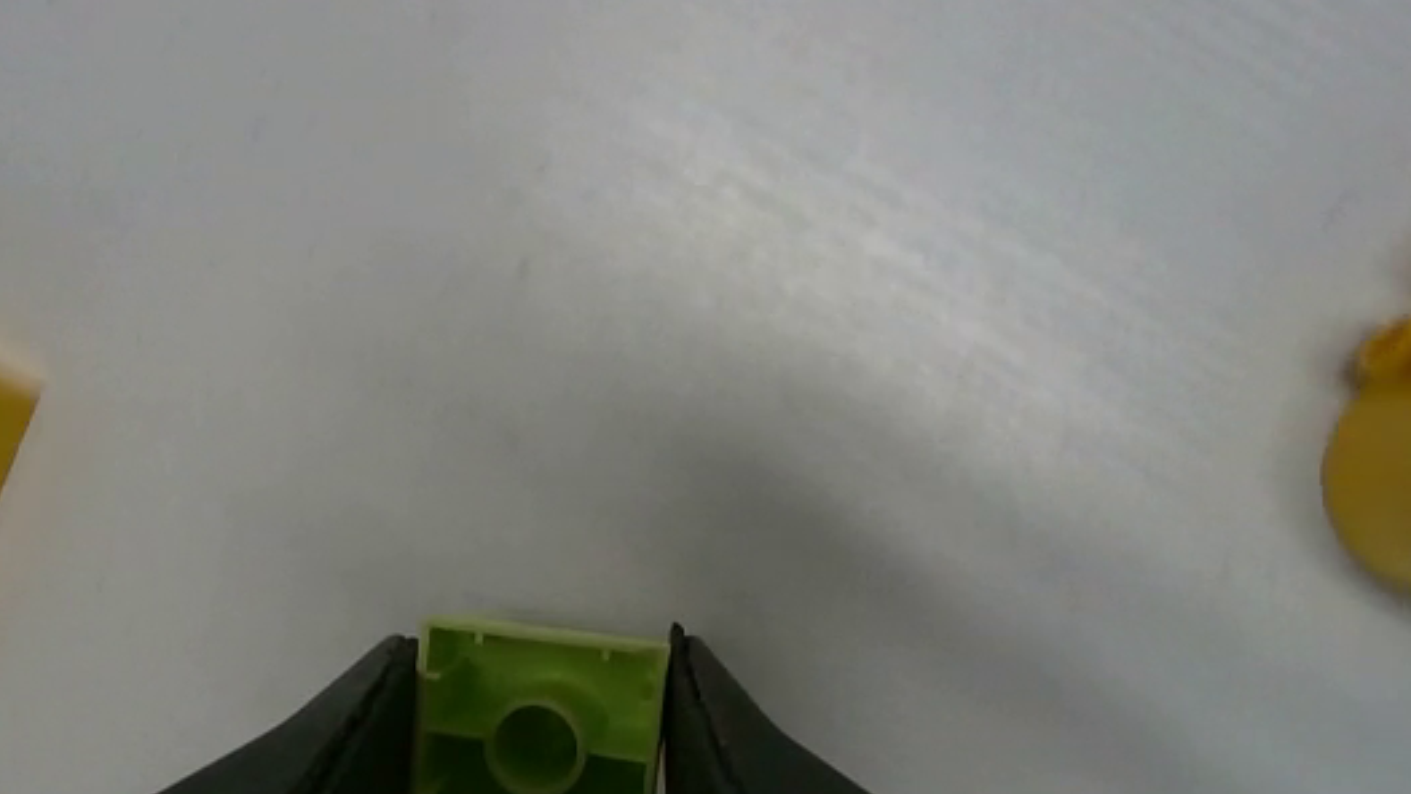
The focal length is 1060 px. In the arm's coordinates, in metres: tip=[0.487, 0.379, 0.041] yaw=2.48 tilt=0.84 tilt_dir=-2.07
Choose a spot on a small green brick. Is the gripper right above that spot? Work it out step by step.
Small green brick: pixel (537, 730)
Going straight down, the gripper lands at: (544, 661)
Gap right in the image ~ 0.002 m
Gap up in the image ~ -0.007 m
Image right, in the arm's axes = (cos(yaw), sin(yaw)) = (cos(2.48), sin(2.48)) = (-0.789, 0.614)
Image up, in the arm's axes = (-sin(yaw), cos(yaw)) = (-0.614, -0.789)
Move = gap right * image right + gap up * image up = 0.002 * (-0.789, 0.614) + (-0.007) * (-0.614, -0.789) = (0.003, 0.007) m
New position = tip + move = (0.487, 0.379) + (0.003, 0.007) = (0.490, 0.386) m
Length of the move = sqrt(0.003**2 + 0.007**2) = 0.008 m
Lined up (within 0.02 m)? 0.008 < 0.02, so yes
